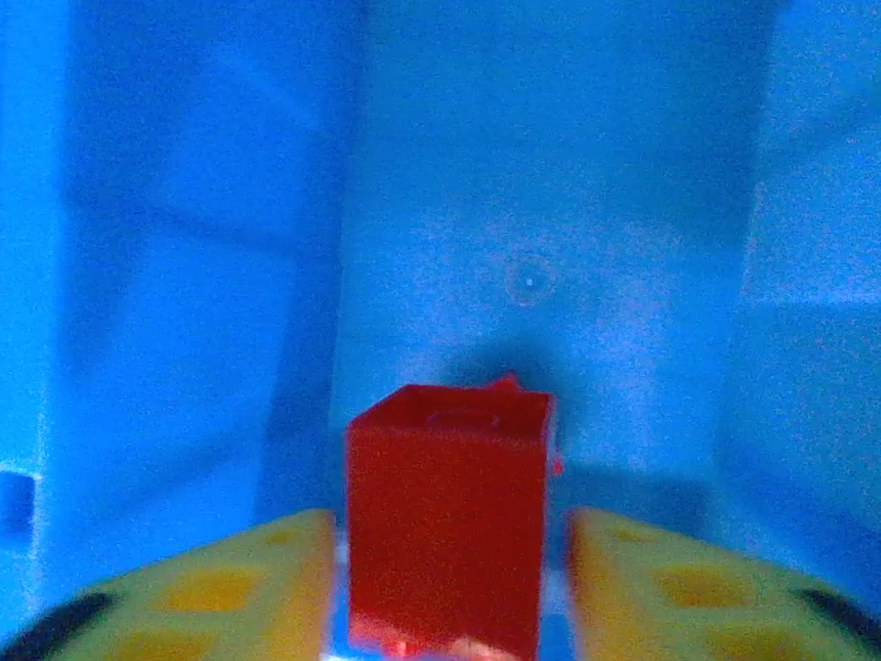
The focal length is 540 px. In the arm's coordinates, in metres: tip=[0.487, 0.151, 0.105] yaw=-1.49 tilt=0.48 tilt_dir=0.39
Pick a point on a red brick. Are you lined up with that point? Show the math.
Red brick: at (448, 537)
Where the gripper would land: (450, 536)
Error right in the image ~ 0.001 m
Error up in the image ~ 0.003 m
Image right, in the arm's axes = (cos(yaw), sin(yaw)) = (cos(-1.49), sin(-1.49)) = (0.081, -0.997)
Image up, in the arm's axes = (-sin(yaw), cos(yaw)) = (0.997, 0.081)
Move = error right * image right + error up * image up = 0.001 * (0.081, -0.997) + 0.003 * (0.997, 0.081) = (0.003, -0.001) m
Goal = tip + move = (0.487, 0.151) + (0.003, -0.001) = (0.490, 0.150) m
Length of the move = sqrt(0.003**2 + (-0.001)**2) = 0.003 m
Lined up (within 0.02 m)? 0.003 < 0.02, so yes
